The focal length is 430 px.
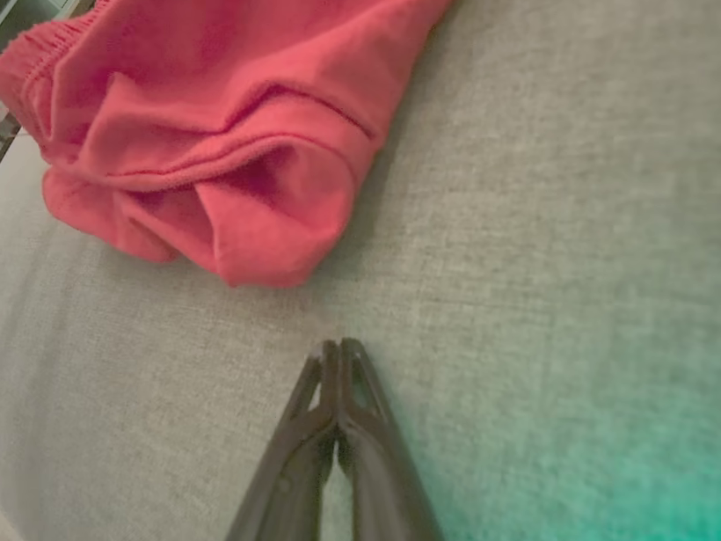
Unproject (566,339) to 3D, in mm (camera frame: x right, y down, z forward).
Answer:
(32, 11, 69)

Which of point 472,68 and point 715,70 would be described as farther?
point 472,68

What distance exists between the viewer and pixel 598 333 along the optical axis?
0.221 ft

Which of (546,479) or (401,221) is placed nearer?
(546,479)

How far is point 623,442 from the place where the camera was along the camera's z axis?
61 millimetres

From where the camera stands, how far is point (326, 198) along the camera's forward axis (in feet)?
0.302

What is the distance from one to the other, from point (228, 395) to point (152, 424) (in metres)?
0.034

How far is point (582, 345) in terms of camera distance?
68 millimetres

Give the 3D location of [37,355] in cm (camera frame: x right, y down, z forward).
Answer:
(-14.3, 3.7, 17.9)

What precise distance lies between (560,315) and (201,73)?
0.122m

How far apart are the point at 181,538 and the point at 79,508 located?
0.187 ft

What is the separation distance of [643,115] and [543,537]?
70 mm

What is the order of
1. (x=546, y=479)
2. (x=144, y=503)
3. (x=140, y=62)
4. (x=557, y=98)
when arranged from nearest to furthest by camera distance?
(x=546, y=479), (x=557, y=98), (x=144, y=503), (x=140, y=62)

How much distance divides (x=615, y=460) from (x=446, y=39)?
0.309ft

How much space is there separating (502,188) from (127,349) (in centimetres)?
12.4

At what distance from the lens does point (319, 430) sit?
0.072 meters

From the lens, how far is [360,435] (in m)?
0.069

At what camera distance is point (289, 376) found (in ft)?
0.316

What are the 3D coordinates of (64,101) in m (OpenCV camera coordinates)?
(-0.096, -0.055, 0.140)

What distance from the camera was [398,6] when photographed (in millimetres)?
104

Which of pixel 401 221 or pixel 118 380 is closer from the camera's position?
pixel 401 221

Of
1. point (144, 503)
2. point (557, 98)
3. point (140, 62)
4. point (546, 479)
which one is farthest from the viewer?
point (140, 62)

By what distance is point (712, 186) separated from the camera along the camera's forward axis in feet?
0.223
